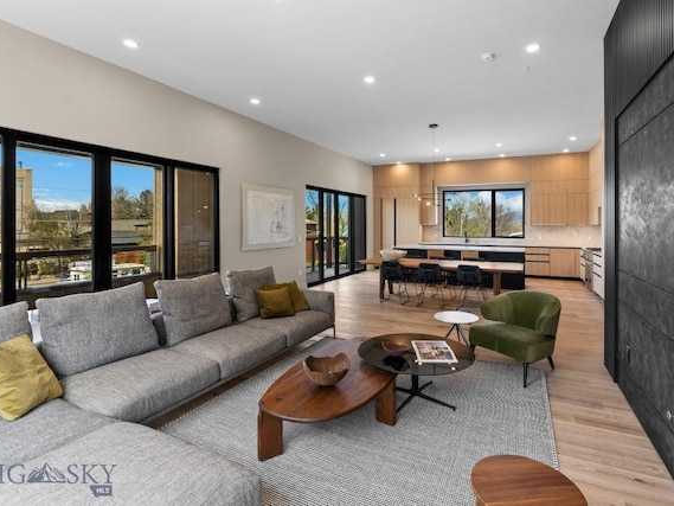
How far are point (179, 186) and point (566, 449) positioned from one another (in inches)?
209

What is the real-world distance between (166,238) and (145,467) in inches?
165

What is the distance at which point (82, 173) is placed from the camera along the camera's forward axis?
4372 millimetres

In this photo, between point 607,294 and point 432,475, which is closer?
point 432,475

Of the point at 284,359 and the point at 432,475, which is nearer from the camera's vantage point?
the point at 432,475

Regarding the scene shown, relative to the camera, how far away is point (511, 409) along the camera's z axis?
2853 mm

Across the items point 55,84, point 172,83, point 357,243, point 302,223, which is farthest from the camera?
point 357,243

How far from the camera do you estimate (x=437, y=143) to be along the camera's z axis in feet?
26.9

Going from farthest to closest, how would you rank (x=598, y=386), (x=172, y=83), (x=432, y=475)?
1. (x=172, y=83)
2. (x=598, y=386)
3. (x=432, y=475)

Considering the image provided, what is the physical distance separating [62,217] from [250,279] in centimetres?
212

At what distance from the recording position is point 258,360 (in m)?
3.35

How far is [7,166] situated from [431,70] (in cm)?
449

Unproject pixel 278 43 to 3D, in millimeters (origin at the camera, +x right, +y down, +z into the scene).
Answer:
(-582, -2117, 3847)

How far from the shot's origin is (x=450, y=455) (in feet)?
7.53

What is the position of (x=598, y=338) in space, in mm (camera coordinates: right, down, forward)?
(3226, 1050, 4535)

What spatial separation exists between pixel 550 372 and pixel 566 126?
5068 millimetres

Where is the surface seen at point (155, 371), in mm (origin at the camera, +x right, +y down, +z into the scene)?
(-1265, 829, 2701)

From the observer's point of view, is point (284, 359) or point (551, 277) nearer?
point (284, 359)

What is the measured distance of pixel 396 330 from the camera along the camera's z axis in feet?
16.6

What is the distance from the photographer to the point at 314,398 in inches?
93.7

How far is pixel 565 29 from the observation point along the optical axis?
3.46 m

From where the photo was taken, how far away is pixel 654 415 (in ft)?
7.68

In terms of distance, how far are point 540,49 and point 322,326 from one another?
3747 mm
